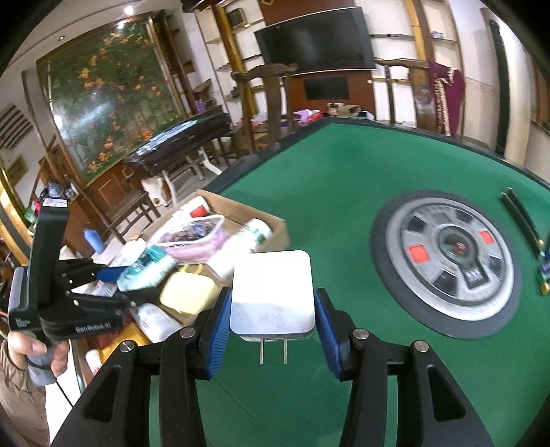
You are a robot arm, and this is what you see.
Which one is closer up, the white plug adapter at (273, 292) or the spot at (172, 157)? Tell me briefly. The white plug adapter at (273, 292) is closest.
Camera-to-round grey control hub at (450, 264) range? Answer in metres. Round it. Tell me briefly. Roughly 0.17m.
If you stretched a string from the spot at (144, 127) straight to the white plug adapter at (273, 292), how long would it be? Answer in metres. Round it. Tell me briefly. About 3.19m apart.
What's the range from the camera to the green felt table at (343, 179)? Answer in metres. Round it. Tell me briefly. Depth: 0.33m.
